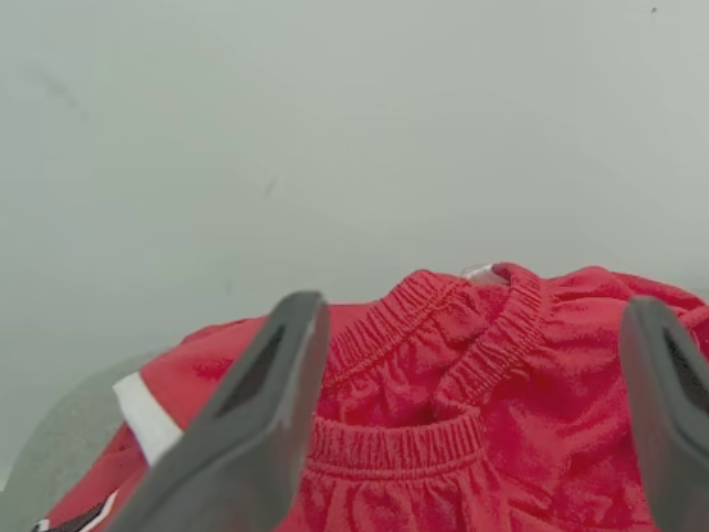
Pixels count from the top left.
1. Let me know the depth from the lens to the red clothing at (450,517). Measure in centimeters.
Around 21.4 centimeters.
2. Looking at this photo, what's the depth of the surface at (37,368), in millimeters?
Around 680 millimeters.
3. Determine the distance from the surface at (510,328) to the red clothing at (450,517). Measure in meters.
Around 0.068 meters.
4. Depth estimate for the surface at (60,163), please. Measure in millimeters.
Around 612 millimeters.
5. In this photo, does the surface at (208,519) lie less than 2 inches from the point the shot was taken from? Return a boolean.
False
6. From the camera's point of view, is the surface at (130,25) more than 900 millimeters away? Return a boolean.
False
